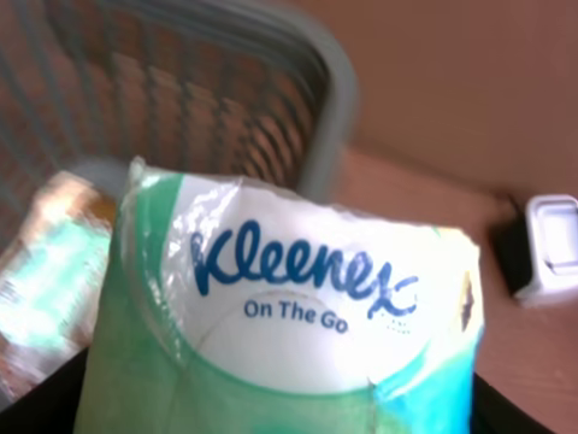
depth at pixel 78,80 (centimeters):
36
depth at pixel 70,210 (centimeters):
41
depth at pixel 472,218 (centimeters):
61
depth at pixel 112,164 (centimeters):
46
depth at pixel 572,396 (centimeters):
52
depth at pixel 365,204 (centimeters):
57
